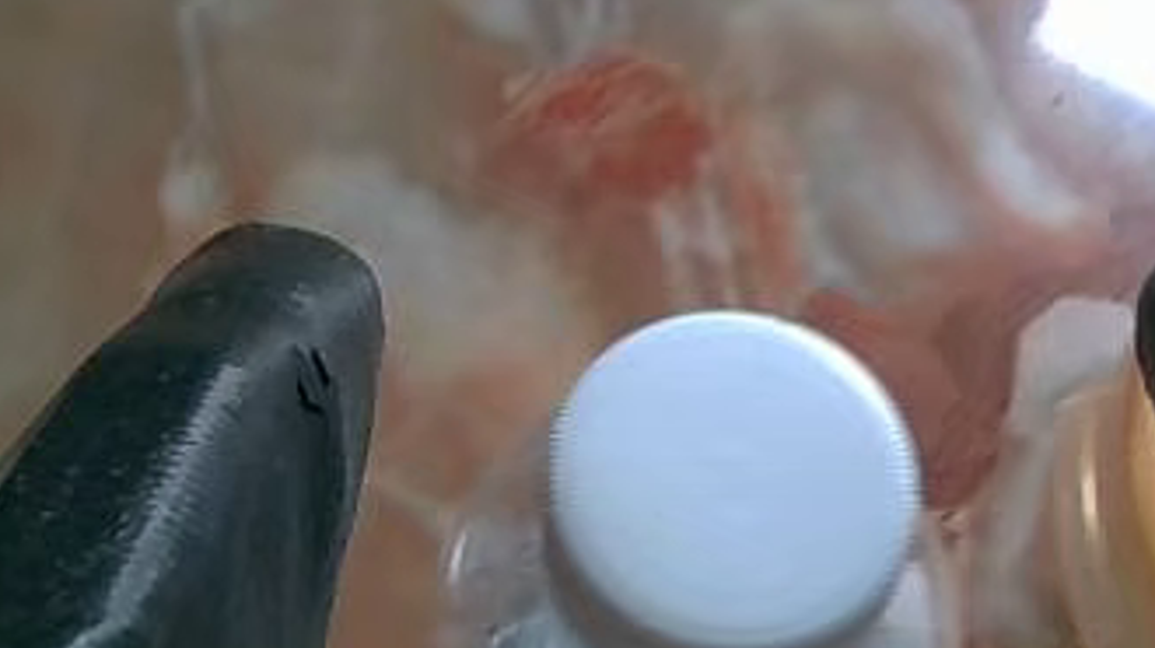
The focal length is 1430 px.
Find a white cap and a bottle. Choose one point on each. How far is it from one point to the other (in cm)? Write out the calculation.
White cap: at (736, 467), depth ≈ 10.0 cm
Bottle: at (705, 635), depth ≈ 9.6 cm
Difference in the image plane ≈ 1.1 cm
Depth difference = 10.0 − 9.6 = 0.4 cm
Distance = √(difference in the image plane² + depth difference²) = √(1.1² + 0.4²) = 1.2 cm
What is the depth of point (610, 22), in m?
0.304
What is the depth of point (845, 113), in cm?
29.5
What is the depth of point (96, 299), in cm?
26.2
